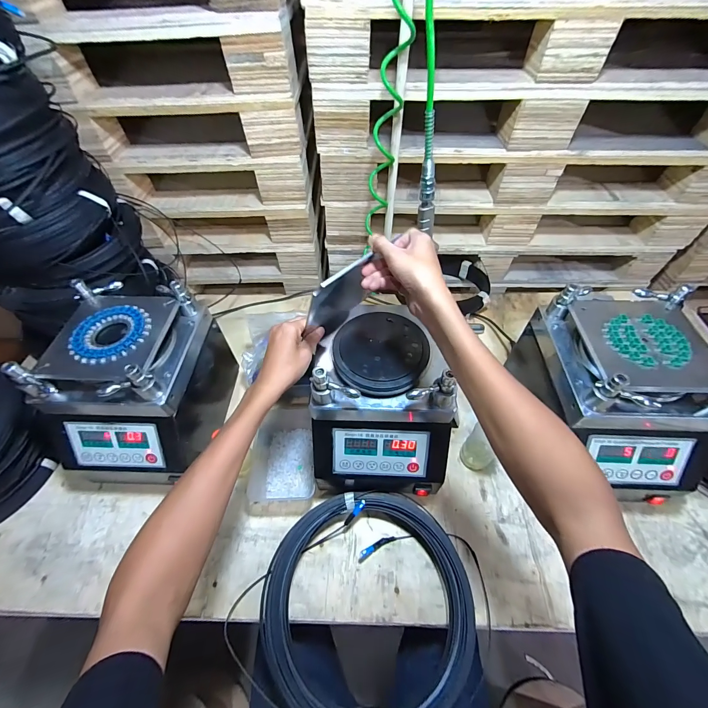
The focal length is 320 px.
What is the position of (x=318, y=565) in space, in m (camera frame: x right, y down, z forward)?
(-0.061, 0.366, 0.560)

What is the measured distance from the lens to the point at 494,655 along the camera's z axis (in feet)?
3.492

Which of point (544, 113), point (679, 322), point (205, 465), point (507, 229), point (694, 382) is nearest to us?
point (205, 465)

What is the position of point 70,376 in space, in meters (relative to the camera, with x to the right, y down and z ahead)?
(-0.447, 0.036, 0.511)

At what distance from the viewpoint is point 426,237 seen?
16.47 inches

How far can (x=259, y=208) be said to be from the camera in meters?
0.887

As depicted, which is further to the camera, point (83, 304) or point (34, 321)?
point (34, 321)

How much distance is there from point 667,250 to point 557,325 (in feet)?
2.352

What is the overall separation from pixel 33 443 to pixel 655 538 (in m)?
1.162

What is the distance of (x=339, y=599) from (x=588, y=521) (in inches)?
16.93

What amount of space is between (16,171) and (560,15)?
0.996 meters

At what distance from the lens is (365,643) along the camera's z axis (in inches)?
24.70

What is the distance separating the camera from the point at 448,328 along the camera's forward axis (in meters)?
0.351

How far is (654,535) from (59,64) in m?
1.461

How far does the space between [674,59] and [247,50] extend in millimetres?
971

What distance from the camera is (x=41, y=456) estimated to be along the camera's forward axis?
63.5cm

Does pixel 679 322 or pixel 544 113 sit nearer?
pixel 679 322

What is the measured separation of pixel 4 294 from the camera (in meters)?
0.669

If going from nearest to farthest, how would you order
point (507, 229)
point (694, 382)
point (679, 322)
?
point (694, 382), point (679, 322), point (507, 229)

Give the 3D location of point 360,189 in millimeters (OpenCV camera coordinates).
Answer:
(16, -417, 822)

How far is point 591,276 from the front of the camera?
1.021 m

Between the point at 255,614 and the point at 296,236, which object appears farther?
the point at 296,236

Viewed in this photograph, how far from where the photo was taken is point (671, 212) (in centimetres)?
84.2
